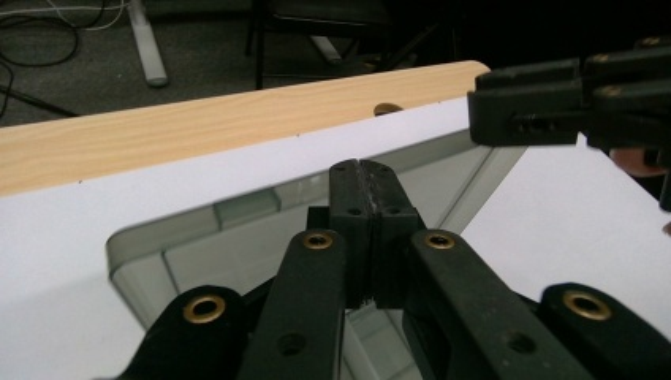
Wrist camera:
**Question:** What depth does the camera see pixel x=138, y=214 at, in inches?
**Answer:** 10.9 inches

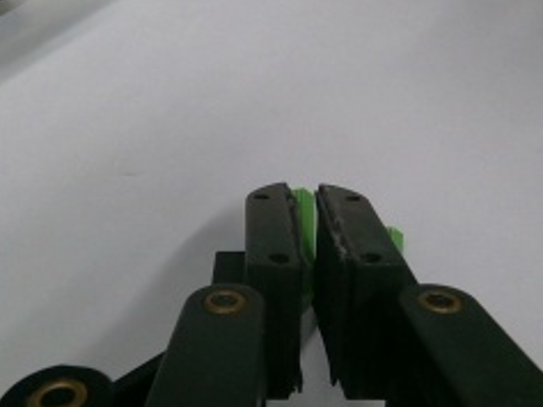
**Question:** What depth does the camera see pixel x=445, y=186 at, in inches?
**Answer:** 5.2 inches

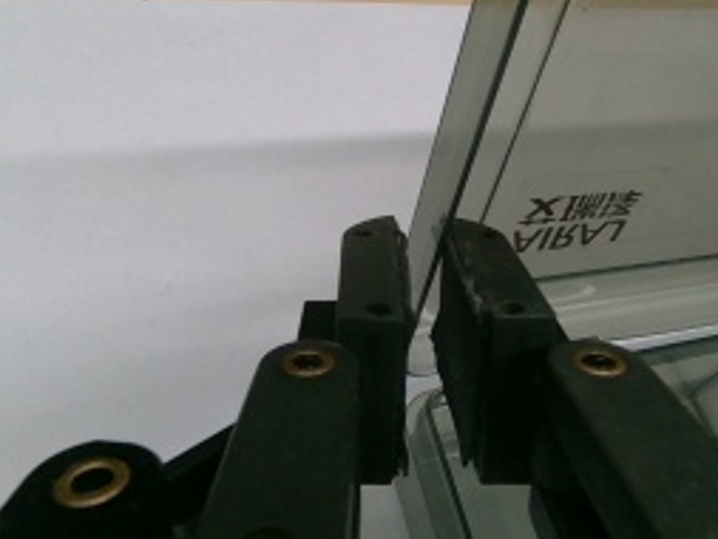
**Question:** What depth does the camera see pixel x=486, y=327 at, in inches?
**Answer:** 3.1 inches

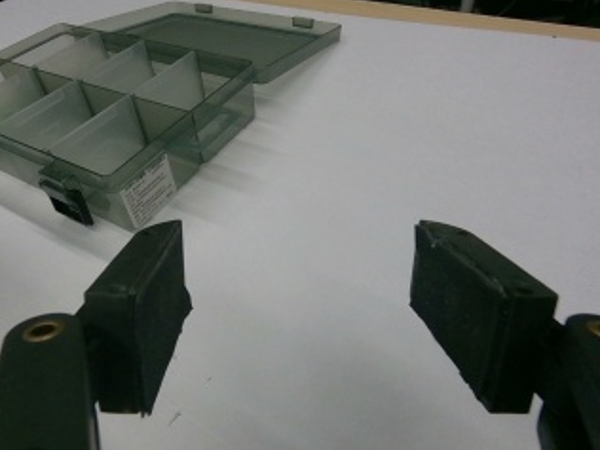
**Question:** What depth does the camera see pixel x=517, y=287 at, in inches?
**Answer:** 2.8 inches

